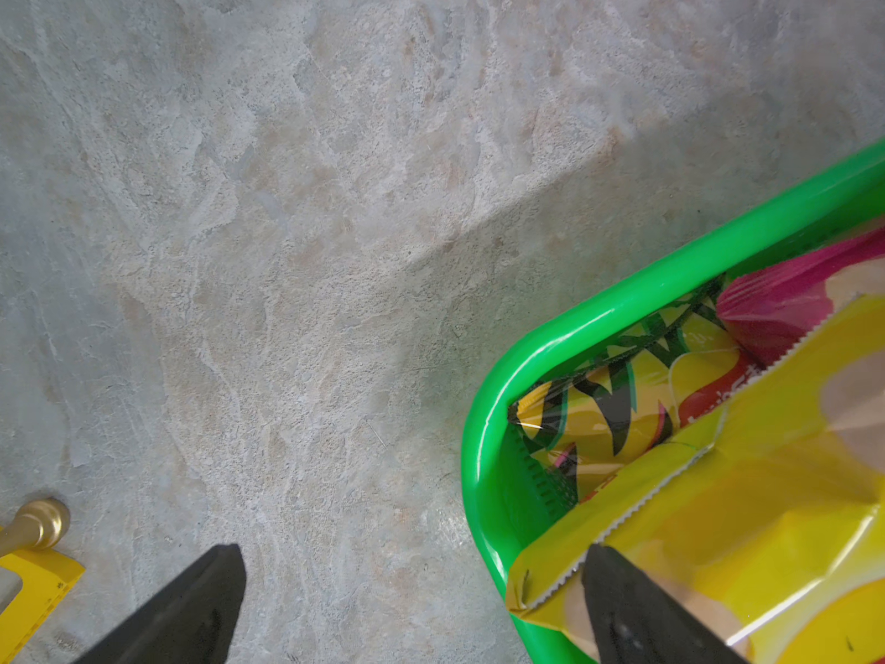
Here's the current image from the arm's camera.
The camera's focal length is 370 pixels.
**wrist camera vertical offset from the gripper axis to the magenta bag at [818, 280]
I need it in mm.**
up by 46

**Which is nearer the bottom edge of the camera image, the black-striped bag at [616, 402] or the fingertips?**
the fingertips

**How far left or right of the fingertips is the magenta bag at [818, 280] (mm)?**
right by 149

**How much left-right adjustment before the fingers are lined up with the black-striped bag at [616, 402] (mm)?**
right by 89

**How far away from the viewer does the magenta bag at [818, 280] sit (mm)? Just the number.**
137

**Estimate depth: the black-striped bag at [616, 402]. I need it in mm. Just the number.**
165

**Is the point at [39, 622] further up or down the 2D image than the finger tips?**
down

